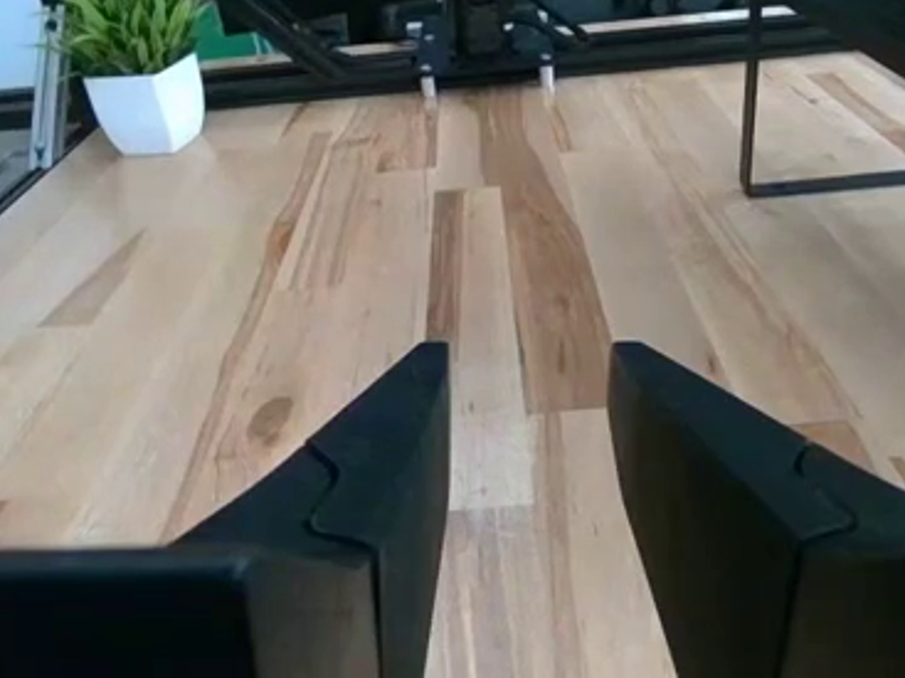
**Hey, can you tell me if the white pot at <149, 109> is narrower than 0.06 metres? Return JSON.**
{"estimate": false}

**Direction in the image for moving the small green plant to the white pot at <149, 109>? Answer up or down. Return JSON.**
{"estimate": "down"}

**Horizontally speaking, does the small green plant need to move left or right to be in the middle of the image? Return JSON.**
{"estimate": "right"}

**Which way does the white pot at <149, 109> need to move, left or right, to be horizontally centred in the photo? Return JSON.**
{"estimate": "right"}

